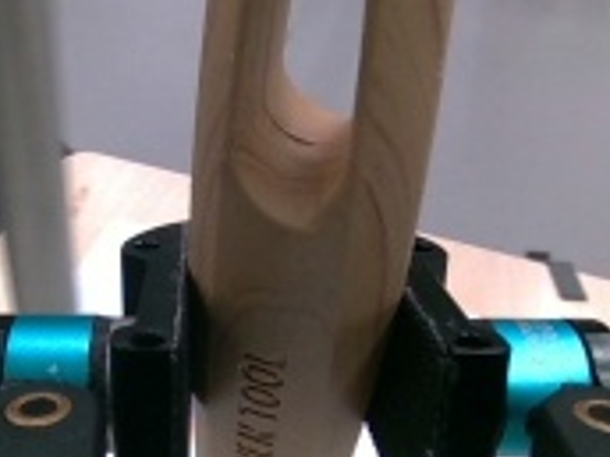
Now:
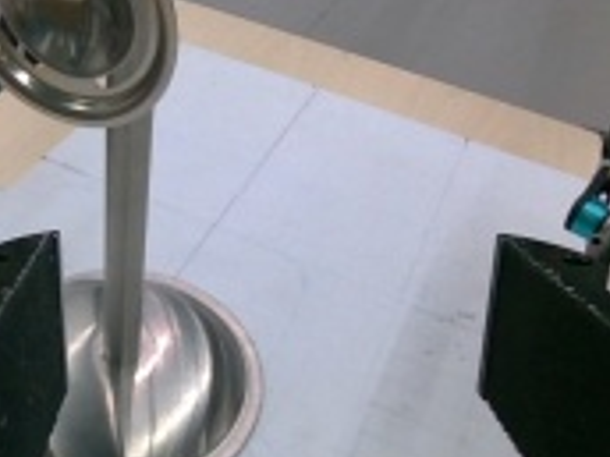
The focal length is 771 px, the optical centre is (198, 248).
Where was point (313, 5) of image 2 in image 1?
hidden
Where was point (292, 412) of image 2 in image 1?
out of view
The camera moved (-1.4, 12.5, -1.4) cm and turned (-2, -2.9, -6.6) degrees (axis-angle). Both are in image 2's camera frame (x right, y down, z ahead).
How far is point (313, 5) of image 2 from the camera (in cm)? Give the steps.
In image 1: hidden, so can't triangulate
Estimated depth ≈ 212.2 cm
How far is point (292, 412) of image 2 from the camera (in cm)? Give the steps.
In image 1: out of view, so can't triangulate
Estimated depth ≈ 39.7 cm
